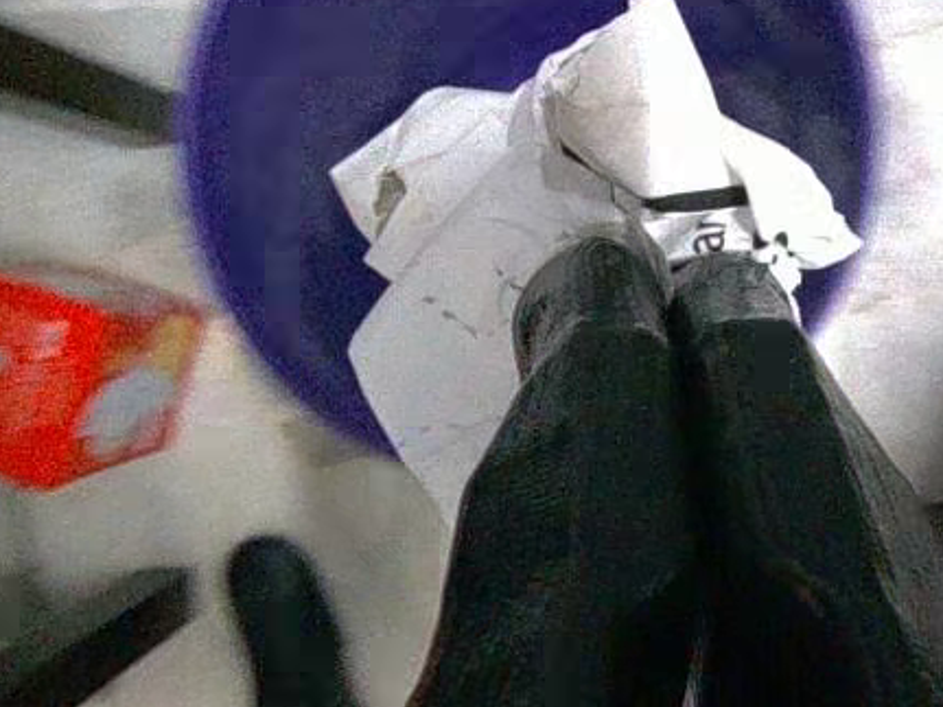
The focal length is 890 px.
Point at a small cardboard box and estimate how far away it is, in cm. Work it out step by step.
Location: (42, 373)
Endpoints: (12, 479), (75, 269)
Span in the image = sqrt((75 - 12)^2 + (479 - 269)^2) = 219 px
Real span: about 13.6 cm
Distance from the camera = focal length * real span / span in the image = 890 * 13.6 / 219 = 55.3 cm
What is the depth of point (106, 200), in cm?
63.5
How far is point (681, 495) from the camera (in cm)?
6.0
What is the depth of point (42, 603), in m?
0.625
